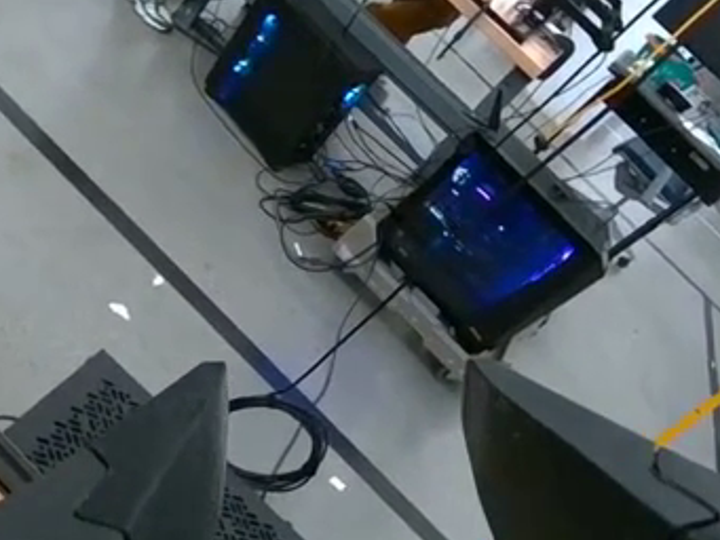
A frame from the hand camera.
farther from camera: point x=180, y=292 or point x=685, y=395? Tell me briefly. Answer: That's point x=685, y=395.
So how far away from us is point x=11, y=252 in this picture? Tell me briefly. Answer: Point x=11, y=252 sits about 1.61 m away.
What's the depth to point x=471, y=68? Tell me briefly. Answer: It's about 3.24 m away.
What's the camera-distance offset of point x=159, y=72 beyond point x=395, y=437? Tell me briefly. Answer: My estimate is 0.41 m.
How far does point x=452, y=273 lie from the point of view of this shot? Tell me briefly. Answer: It's roughly 2.43 m from the lens.
